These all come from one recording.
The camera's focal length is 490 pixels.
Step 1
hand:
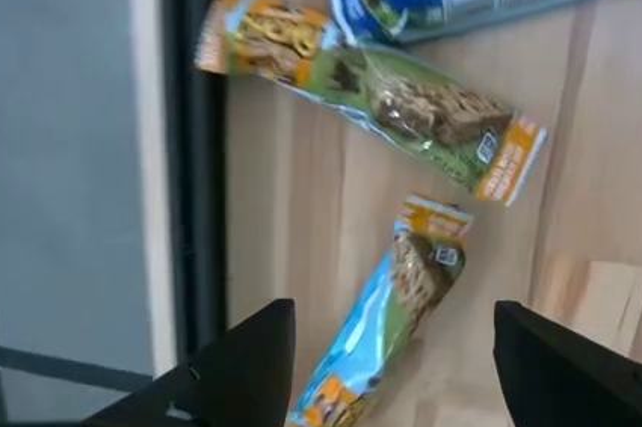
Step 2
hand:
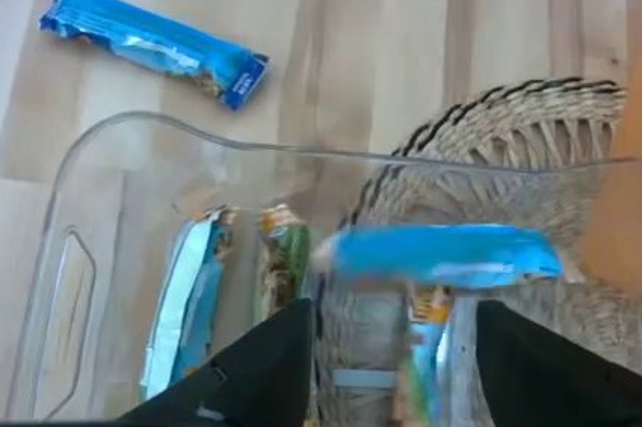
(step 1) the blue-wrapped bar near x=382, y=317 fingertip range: 9 centimetres
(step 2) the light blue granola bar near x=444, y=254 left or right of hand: right
